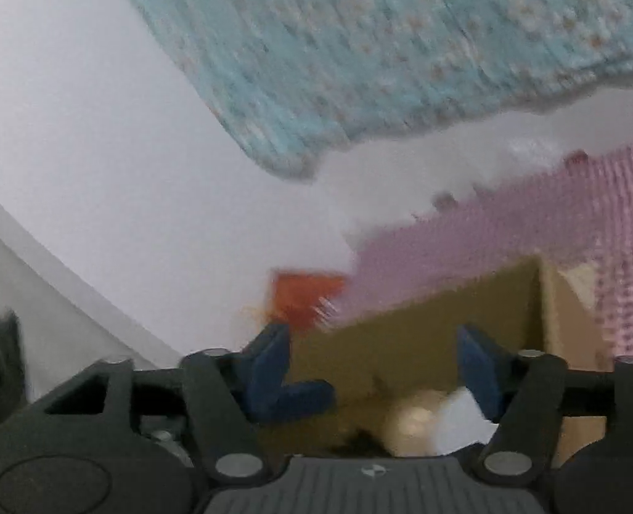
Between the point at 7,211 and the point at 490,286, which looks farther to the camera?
the point at 7,211

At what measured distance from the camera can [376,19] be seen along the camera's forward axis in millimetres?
740

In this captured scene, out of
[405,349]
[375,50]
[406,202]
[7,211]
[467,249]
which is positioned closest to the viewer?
[405,349]

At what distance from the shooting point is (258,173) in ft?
3.517

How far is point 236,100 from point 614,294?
923 millimetres

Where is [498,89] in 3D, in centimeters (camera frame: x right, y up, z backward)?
(34.1, 31.5, -76.1)

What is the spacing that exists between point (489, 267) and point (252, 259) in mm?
686

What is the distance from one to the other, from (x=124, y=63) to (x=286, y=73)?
0.370m

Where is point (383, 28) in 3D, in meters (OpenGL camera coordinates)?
(0.117, 0.420, -0.751)

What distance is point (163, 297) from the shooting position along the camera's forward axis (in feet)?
2.791

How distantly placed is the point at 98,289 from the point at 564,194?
0.760 m

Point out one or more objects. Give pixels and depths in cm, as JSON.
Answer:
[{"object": "box", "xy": [440, 314], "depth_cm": 27.6}, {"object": "white jar", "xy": [461, 421], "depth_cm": 18.7}]

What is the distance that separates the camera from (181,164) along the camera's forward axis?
0.937 metres

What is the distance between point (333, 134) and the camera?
3.289 ft

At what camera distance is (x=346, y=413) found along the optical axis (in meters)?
0.401

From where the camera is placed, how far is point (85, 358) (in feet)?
3.175

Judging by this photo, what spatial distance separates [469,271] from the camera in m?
0.409

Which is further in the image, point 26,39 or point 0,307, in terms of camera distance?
point 0,307
